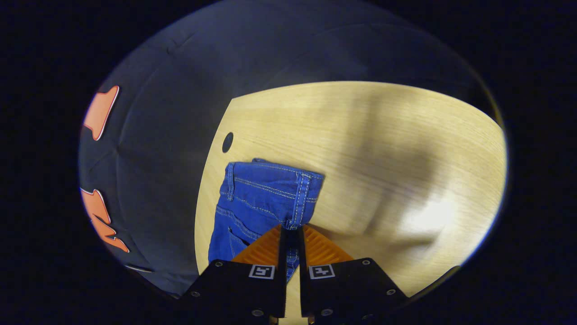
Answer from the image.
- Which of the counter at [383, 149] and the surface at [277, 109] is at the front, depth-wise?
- The counter at [383, 149].
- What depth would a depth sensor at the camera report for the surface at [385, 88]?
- 9.4 cm.
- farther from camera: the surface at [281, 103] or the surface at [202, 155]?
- The surface at [202, 155].
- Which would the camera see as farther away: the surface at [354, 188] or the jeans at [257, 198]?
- The jeans at [257, 198].
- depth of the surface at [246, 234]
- 16.4 cm.
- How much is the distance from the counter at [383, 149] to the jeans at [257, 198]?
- 14.5 cm.
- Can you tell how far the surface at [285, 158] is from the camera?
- 16.1 cm.
